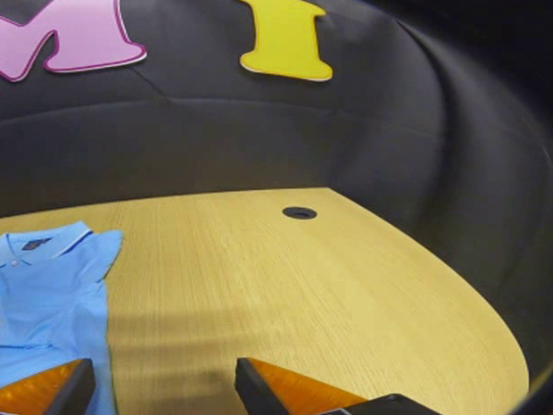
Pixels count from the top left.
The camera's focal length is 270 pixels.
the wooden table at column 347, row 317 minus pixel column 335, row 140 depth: -14 inches
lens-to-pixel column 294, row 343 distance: 8 inches
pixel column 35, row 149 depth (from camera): 13 inches
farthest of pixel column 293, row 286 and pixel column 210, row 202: pixel column 210, row 202
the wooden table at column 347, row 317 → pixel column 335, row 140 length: 18 inches
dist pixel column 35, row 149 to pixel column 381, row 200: 30 inches
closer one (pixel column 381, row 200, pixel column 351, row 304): pixel column 351, row 304
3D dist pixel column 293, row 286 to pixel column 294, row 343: 3 inches
